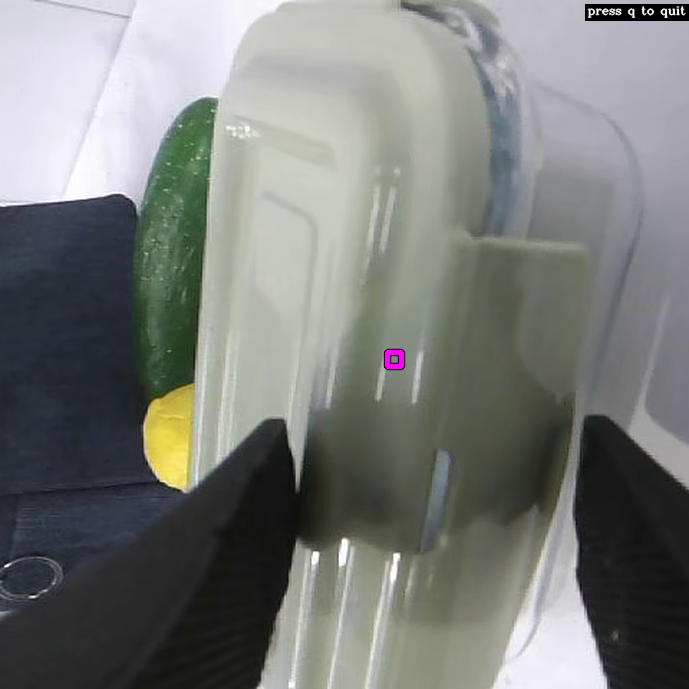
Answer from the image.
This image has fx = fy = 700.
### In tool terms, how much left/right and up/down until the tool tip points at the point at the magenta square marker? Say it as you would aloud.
One centimetre left, three centimetres up

